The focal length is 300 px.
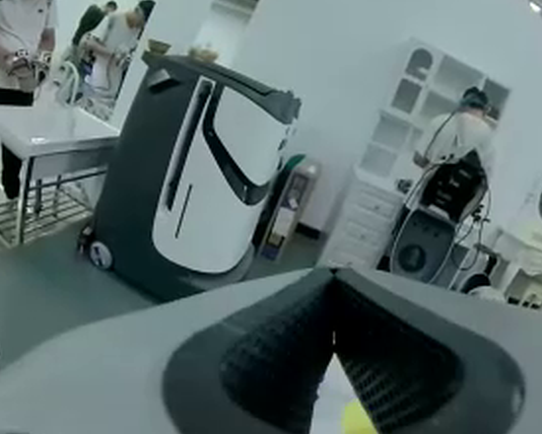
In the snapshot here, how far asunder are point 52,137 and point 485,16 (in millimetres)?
3184

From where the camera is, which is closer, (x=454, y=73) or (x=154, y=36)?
(x=154, y=36)

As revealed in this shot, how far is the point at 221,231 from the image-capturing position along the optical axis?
1.270 m

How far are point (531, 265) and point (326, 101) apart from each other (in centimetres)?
228.7

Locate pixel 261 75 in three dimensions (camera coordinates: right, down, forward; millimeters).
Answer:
(-111, -1145, 2272)

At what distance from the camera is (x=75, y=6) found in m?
4.135

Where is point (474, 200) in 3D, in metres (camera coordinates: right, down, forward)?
(1.099, -0.034, 1.416)

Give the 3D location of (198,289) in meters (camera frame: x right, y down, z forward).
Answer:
(-0.306, 0.307, 1.311)

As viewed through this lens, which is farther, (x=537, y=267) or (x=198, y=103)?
(x=537, y=267)

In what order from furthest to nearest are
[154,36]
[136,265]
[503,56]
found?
[503,56], [154,36], [136,265]

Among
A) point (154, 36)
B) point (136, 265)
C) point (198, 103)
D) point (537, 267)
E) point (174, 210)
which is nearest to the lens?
point (198, 103)

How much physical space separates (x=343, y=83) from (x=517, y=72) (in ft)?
5.328

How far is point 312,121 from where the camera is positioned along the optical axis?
229.0 centimetres

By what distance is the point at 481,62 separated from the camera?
6.095 feet

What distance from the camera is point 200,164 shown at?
1157mm

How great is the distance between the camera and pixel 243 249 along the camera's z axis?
1503mm

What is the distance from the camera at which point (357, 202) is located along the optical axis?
1.890 meters

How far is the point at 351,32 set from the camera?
2001 mm

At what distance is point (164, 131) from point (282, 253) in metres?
1.157

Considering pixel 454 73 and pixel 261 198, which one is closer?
pixel 261 198

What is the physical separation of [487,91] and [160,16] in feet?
8.041

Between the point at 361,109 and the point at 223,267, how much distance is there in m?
1.626

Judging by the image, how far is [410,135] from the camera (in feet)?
6.642
